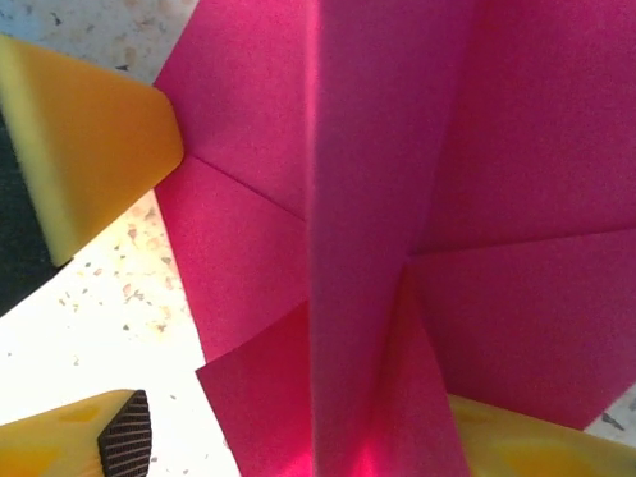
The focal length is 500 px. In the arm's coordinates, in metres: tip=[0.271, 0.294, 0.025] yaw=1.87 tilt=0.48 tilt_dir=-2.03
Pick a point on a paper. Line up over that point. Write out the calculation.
Paper: pixel (426, 88)
Going straight down, the gripper lands at: (272, 414)
Offset right in the image ≈ 0.025 m
Offset up in the image ≈ 0.058 m
Image right, in the arm's axes = (cos(yaw), sin(yaw)) = (cos(1.87), sin(1.87)) = (-0.295, 0.956)
Image up, in the arm's axes = (-sin(yaw), cos(yaw)) = (-0.956, -0.295)
Move = offset right × image right + offset up × image up = 0.025 × (-0.295, 0.956) + 0.058 × (-0.956, -0.295) = (-0.063, 0.007) m
Goal = tip + move = (0.271, 0.294) + (-0.063, 0.007) = (0.208, 0.301) m
Length of the move = √((-0.063)² + 0.007²) = 0.063 m
Lined up before moving (within 0.02 m)? 0.063 ≥ 0.02, so no
